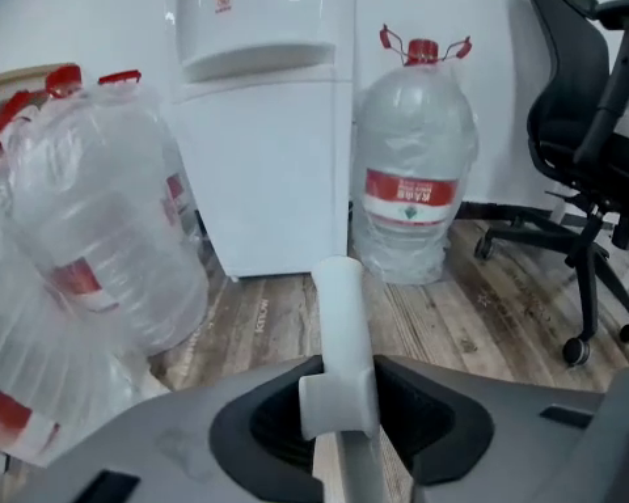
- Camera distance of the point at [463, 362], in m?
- 0.270 m
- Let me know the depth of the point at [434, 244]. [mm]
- 411 mm
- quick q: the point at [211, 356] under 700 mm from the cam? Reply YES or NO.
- YES
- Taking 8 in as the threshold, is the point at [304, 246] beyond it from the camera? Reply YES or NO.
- YES
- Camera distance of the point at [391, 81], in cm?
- 27.7 cm
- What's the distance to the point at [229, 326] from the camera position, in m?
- 0.386 m
